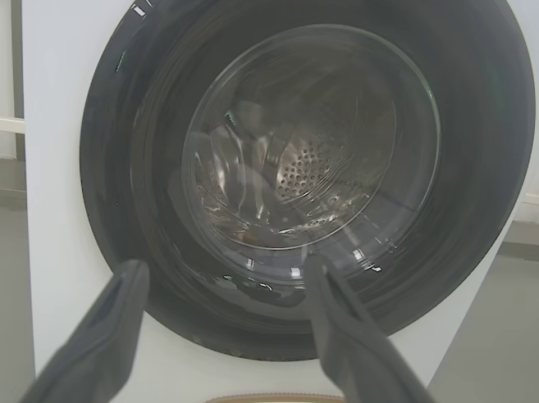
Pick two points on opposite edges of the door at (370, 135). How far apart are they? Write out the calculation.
Actual size: about 45.5 cm
Edges: (80, 135), (532, 135)
Apparent size = 532 - 80 = 452 px
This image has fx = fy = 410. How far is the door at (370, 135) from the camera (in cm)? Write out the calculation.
Depth = focal length * actual size / apparent size = 410 * 45.5 / 452 = 41.3 cm
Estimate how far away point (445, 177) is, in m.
0.46
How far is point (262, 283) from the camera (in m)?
0.49
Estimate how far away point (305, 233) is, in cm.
52.4
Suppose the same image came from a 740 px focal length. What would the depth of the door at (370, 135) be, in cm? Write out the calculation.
Depth = focal length * actual size / apparent size = 740 * 45.5 / 452 = 74.5 cm
